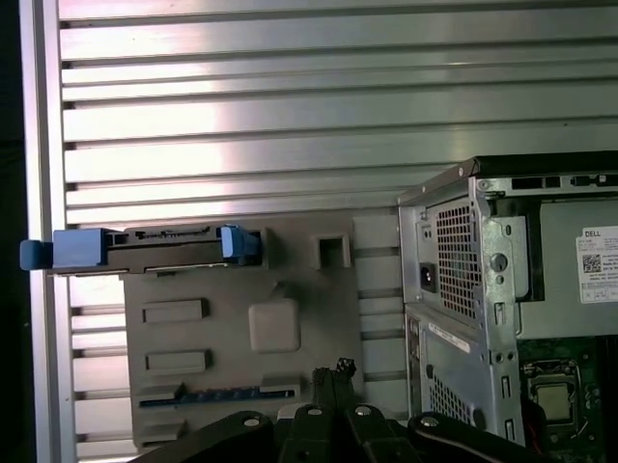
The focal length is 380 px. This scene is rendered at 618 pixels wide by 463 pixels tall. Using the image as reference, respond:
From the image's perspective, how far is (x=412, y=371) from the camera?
342 mm

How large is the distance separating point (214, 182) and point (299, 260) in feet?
0.365

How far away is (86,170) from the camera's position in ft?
1.204

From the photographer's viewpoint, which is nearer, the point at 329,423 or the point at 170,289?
the point at 329,423

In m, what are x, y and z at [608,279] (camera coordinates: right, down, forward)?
(0.170, 0.024, 0.213)

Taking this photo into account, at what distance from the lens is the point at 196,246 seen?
21.2 cm

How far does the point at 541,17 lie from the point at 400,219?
0.821 feet

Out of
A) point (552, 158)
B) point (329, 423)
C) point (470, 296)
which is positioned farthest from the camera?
point (470, 296)

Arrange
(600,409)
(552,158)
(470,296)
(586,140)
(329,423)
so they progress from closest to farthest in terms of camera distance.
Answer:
(329,423)
(552,158)
(470,296)
(600,409)
(586,140)

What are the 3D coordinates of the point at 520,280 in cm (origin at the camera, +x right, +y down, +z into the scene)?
(11.3, 2.3, 20.1)

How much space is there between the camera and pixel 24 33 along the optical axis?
0.369 meters

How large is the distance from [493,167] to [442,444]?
0.150m

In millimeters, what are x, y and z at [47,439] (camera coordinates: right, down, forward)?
(-244, 190, 355)

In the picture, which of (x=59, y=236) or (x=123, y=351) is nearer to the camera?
(x=59, y=236)

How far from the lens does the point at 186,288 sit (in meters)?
0.357

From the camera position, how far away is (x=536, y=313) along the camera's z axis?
21.1 centimetres

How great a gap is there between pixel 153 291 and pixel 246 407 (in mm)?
139

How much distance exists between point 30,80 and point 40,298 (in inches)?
8.30

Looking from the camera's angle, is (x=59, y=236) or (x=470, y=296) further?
(x=470, y=296)

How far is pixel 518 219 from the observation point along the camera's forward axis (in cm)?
20.1

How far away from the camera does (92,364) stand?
0.360 metres

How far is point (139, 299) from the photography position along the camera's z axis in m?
0.355

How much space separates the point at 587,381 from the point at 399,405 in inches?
6.89
